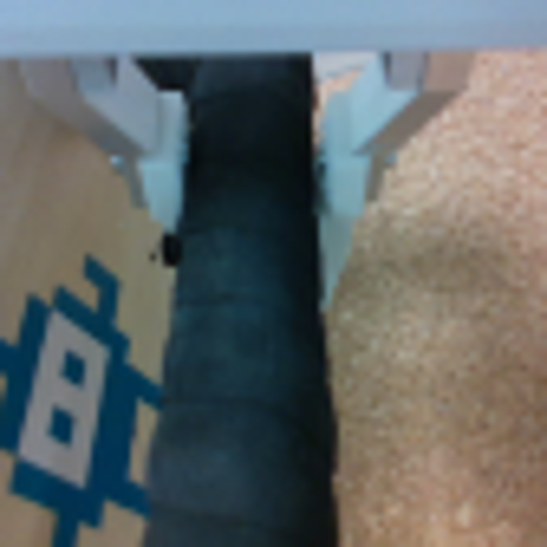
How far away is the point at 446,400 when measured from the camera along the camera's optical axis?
263 millimetres

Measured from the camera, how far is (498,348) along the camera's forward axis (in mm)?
265

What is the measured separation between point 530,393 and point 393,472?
58 mm

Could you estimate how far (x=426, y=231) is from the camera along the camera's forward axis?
0.31 m

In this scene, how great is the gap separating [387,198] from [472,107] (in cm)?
6.1

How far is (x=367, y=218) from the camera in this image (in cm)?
32.8

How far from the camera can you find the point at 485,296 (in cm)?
27.8

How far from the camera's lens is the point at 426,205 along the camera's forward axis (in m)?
0.32

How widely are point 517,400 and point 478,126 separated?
13.7cm

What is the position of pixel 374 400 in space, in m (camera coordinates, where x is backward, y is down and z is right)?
(-0.277, 0.051, 0.038)

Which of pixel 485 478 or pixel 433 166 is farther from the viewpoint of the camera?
pixel 433 166

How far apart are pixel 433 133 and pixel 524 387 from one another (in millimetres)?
139

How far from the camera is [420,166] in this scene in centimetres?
33.0

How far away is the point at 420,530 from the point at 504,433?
0.151 feet

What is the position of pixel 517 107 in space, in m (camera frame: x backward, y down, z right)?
(-0.319, -0.077, 0.110)

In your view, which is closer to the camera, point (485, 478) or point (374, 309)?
point (485, 478)

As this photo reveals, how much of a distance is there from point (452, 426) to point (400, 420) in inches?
0.80

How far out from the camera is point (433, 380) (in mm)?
270

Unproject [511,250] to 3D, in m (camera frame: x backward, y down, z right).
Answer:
(-0.283, -0.010, 0.095)

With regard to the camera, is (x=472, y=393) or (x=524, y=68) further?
(x=524, y=68)

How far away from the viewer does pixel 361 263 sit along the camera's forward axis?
1.036ft
